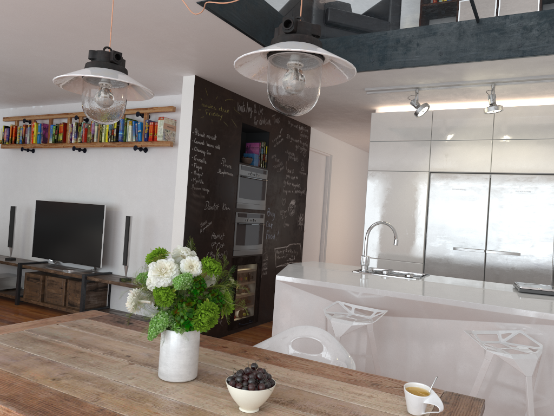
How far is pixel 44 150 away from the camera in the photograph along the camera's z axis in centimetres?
622

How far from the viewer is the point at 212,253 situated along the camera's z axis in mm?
4718

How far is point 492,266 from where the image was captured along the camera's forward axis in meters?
4.48

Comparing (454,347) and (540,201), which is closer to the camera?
(454,347)

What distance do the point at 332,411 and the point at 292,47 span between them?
3.43 ft

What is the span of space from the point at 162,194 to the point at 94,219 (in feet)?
2.89

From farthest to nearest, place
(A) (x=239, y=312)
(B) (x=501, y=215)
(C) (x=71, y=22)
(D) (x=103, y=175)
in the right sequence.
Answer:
(D) (x=103, y=175) > (A) (x=239, y=312) > (B) (x=501, y=215) > (C) (x=71, y=22)

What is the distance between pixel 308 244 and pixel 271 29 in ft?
12.6

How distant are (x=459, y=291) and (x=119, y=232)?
12.6ft

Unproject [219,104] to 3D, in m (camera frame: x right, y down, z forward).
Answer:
(-0.56, -1.01, 4.69)

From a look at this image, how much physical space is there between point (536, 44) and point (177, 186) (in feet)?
10.0

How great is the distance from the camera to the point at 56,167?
240 inches

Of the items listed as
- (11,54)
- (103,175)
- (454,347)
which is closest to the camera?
(454,347)

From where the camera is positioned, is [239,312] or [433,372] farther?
[239,312]

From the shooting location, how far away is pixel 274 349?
2.54m

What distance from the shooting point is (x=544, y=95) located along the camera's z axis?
425 centimetres

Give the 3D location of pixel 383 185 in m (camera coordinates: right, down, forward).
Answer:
(1.11, -0.23, 5.00)

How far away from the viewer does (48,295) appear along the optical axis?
5574 mm

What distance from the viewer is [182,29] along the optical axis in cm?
325

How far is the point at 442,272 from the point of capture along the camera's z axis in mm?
4690

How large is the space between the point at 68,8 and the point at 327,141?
14.7 ft

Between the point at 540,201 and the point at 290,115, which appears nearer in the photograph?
the point at 290,115

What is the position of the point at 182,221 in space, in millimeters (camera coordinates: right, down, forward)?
(-856, 120, 4349)
